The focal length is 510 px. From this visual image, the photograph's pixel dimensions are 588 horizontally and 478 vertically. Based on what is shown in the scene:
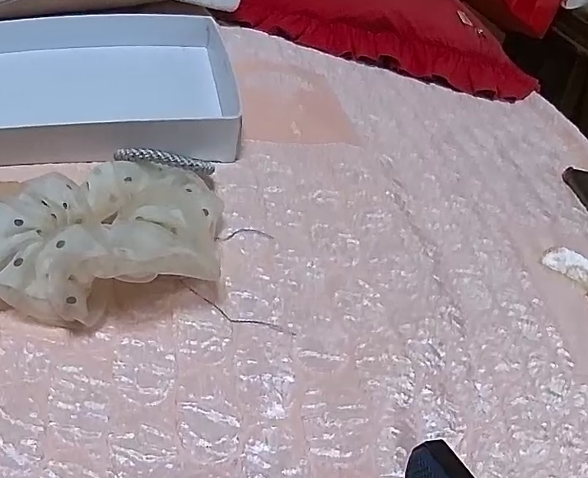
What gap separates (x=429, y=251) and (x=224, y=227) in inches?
4.96

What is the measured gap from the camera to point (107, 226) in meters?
0.214

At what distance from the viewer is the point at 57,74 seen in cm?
39.4

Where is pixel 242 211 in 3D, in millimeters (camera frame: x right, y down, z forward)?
(-30, -16, 300)

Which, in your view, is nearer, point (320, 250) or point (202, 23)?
point (320, 250)

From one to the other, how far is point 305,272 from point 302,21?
376 millimetres

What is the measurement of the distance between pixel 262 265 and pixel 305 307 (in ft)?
0.112

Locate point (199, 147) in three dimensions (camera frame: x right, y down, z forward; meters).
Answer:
(-0.059, -0.059, 0.321)

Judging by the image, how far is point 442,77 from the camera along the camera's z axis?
52.5 centimetres

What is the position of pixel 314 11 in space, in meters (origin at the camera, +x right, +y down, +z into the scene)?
(0.033, -0.258, 0.539)

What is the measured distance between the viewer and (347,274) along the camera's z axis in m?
0.278

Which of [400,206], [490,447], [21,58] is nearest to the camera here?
[490,447]

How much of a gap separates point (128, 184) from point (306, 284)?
0.107m

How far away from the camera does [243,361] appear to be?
222mm

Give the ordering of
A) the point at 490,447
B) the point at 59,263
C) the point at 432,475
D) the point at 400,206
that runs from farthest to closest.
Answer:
the point at 400,206 → the point at 490,447 → the point at 59,263 → the point at 432,475

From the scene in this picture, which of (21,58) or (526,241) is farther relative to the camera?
(21,58)

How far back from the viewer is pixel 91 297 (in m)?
0.205

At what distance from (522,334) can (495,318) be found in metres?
0.020

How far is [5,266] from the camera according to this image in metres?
0.205

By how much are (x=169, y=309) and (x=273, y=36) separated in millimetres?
392

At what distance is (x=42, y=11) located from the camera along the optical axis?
1.569 ft

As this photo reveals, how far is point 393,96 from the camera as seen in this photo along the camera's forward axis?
0.472 metres

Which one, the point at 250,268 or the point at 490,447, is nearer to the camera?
the point at 490,447
